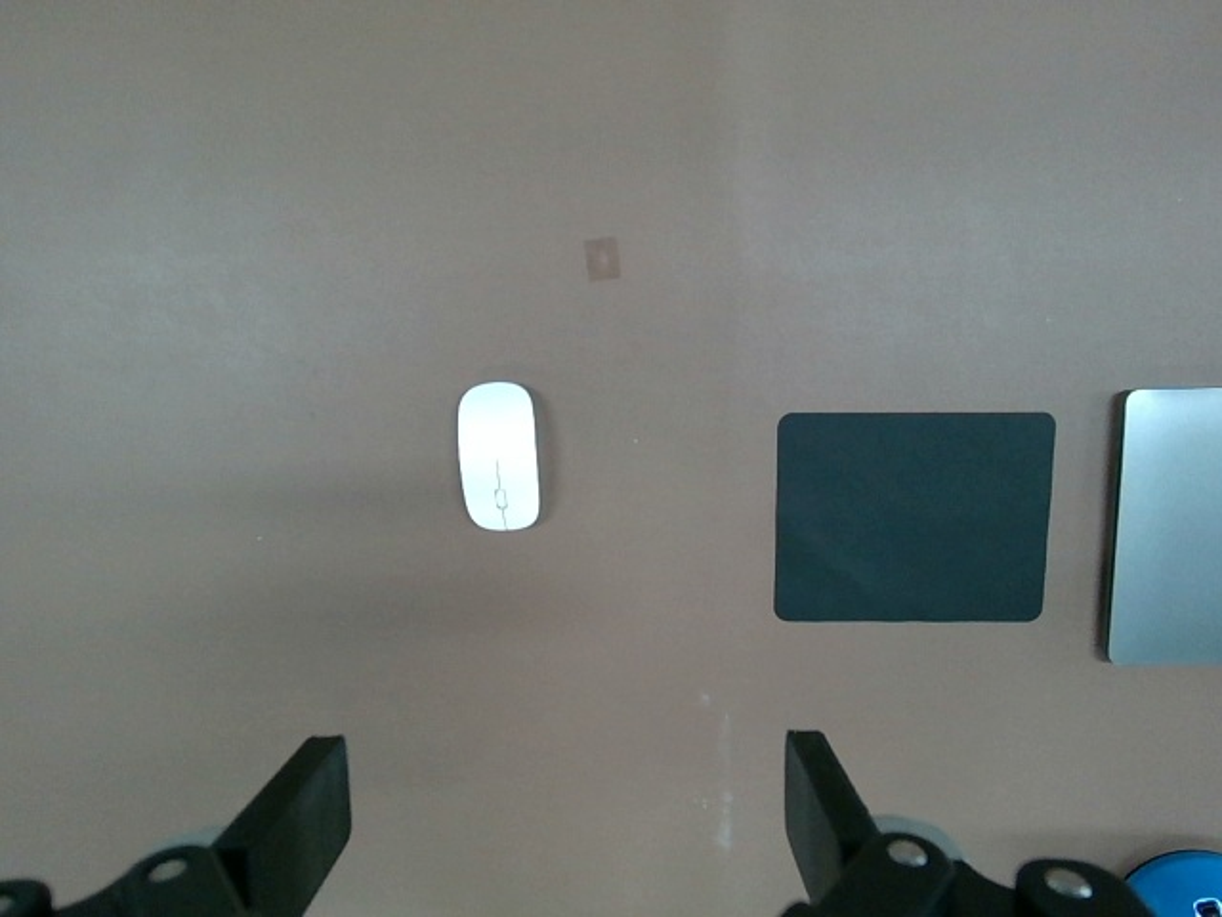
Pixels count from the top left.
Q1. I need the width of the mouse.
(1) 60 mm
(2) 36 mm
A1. 1

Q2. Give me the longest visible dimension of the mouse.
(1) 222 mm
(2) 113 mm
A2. 2

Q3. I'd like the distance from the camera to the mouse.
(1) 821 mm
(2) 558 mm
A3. 2

